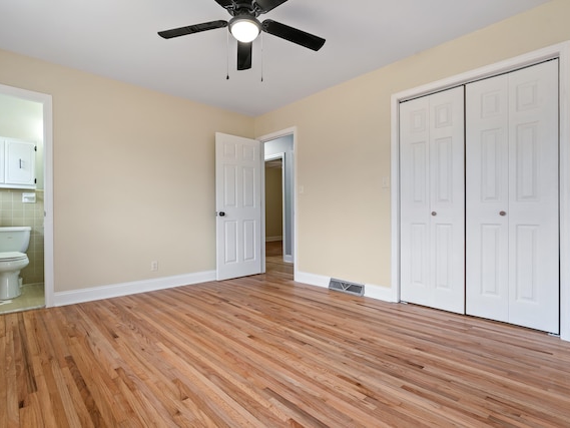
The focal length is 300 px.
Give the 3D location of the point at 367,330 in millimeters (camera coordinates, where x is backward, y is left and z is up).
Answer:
(-2466, -675, -953)

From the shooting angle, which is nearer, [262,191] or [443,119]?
[443,119]

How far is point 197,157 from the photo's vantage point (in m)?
4.26

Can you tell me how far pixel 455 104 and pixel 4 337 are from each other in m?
4.30

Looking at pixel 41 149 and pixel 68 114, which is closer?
pixel 68 114

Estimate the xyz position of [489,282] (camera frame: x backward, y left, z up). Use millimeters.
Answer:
(-2641, -1798, -599)

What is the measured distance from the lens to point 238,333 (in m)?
2.43

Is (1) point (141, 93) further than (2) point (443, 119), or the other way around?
(1) point (141, 93)

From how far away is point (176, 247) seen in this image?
13.3 feet

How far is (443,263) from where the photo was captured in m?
2.92

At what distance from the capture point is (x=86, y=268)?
10.9 feet

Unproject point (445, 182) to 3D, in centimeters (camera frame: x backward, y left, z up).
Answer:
(-290, -155, 30)

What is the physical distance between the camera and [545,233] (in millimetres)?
2361

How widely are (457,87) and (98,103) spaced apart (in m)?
3.77

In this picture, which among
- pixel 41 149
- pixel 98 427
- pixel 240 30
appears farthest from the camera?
pixel 41 149

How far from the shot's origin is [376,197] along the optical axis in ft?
11.0

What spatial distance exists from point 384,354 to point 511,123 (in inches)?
84.5

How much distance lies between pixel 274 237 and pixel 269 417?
824cm

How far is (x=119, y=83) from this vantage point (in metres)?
3.55

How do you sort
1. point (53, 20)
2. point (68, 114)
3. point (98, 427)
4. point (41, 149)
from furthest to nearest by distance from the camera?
point (41, 149) > point (68, 114) > point (53, 20) > point (98, 427)

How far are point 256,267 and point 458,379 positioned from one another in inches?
133

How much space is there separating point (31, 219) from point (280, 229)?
6636mm

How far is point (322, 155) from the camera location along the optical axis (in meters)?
3.94
